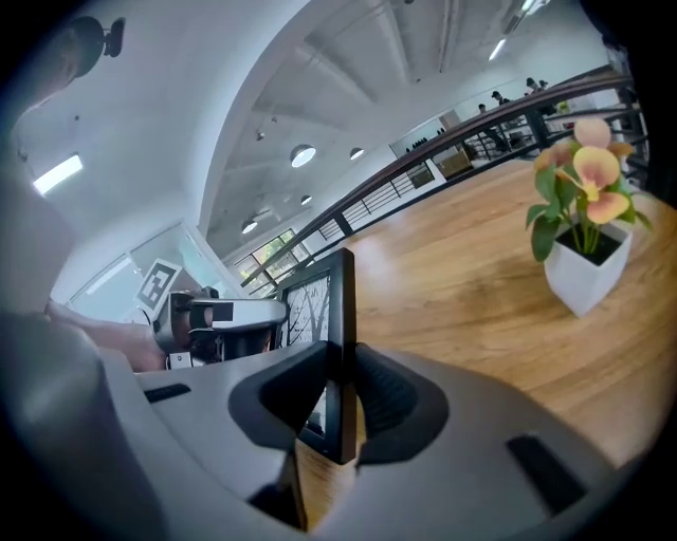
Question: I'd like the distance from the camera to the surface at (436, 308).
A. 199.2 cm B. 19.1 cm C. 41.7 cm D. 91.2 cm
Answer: B. 19.1 cm

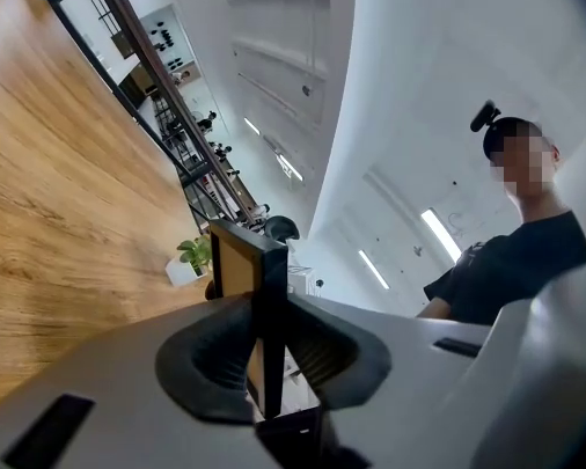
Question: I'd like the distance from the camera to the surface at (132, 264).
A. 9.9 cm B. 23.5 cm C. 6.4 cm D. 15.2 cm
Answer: B. 23.5 cm

